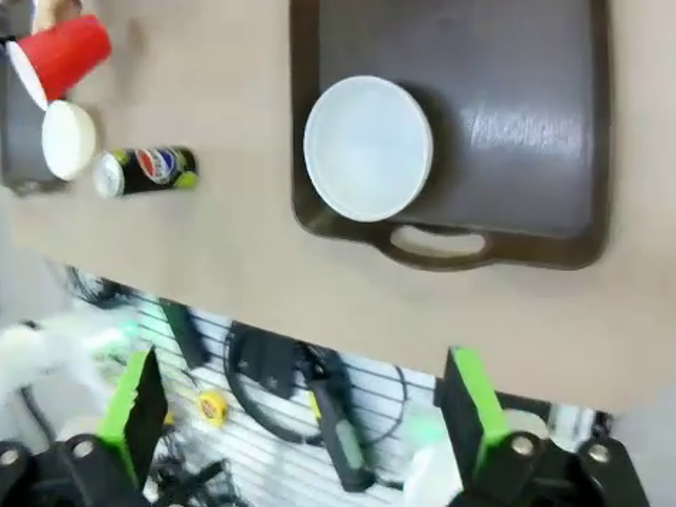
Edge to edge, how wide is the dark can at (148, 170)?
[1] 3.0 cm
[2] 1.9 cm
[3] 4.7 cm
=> 3
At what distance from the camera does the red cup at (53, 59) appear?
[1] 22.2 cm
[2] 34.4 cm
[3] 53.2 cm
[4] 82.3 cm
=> 3
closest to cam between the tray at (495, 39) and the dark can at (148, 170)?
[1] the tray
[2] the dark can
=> 1
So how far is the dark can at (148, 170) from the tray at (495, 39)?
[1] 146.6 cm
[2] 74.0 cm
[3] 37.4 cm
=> 3
